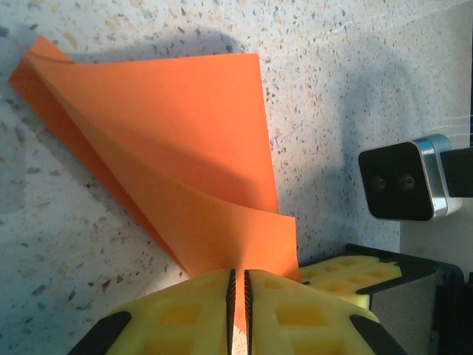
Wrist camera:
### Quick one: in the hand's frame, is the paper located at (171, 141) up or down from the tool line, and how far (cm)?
up 4

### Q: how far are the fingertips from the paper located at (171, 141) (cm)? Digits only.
5

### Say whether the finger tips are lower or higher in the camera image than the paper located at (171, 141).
lower

